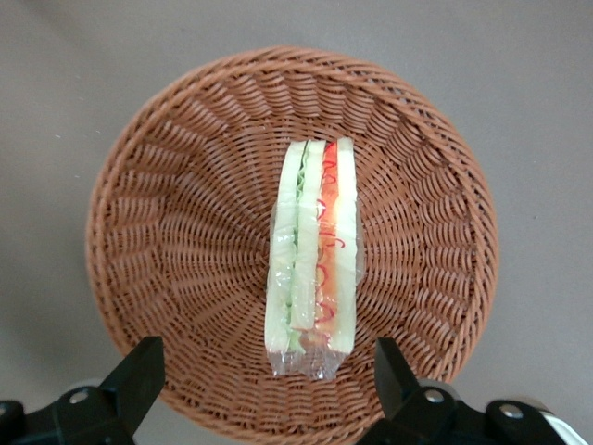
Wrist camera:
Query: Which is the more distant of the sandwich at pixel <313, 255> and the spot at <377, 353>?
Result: The sandwich at pixel <313, 255>
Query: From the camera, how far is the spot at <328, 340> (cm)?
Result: Approximately 18.3 centimeters
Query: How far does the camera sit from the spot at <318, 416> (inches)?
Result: Approximately 11.3 inches
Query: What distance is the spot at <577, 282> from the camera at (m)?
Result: Approximately 0.299 meters
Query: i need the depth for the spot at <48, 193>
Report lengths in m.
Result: Approximately 0.314 meters
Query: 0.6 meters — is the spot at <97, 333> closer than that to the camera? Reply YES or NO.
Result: YES
